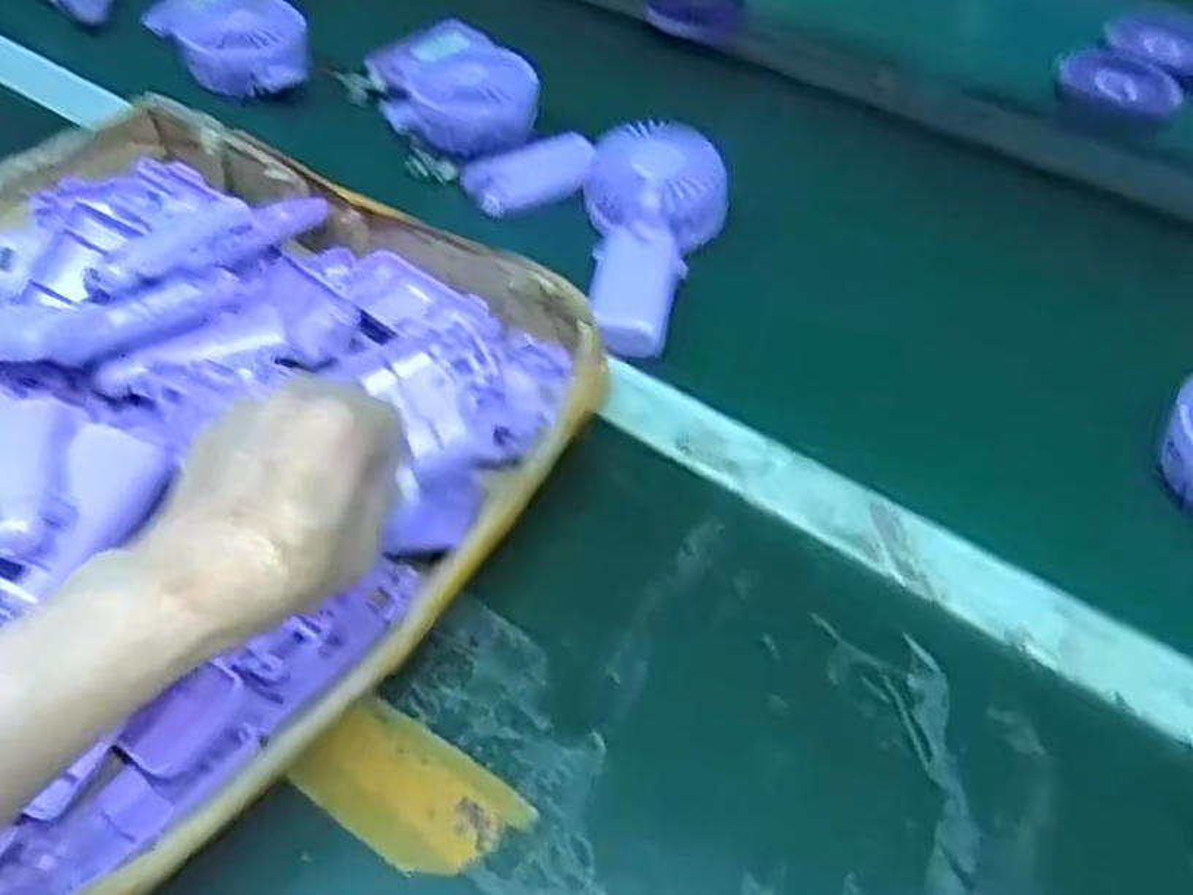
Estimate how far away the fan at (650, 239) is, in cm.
63.2
